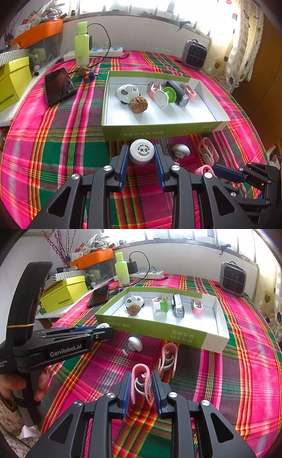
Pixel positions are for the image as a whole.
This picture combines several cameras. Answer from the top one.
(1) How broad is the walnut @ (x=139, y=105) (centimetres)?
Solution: About 2.9 centimetres across.
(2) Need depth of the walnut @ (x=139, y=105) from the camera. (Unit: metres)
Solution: Roughly 0.173 metres.
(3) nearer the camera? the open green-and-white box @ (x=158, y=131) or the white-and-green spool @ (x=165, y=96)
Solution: Closer: the open green-and-white box
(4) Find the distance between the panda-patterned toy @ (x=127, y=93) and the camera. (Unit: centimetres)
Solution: Maybe 18.9 centimetres.
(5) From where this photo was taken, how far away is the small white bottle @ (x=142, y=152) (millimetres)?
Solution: Roughly 109 millimetres from the viewpoint.
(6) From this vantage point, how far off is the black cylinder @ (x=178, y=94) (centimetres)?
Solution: That's 20.8 centimetres.
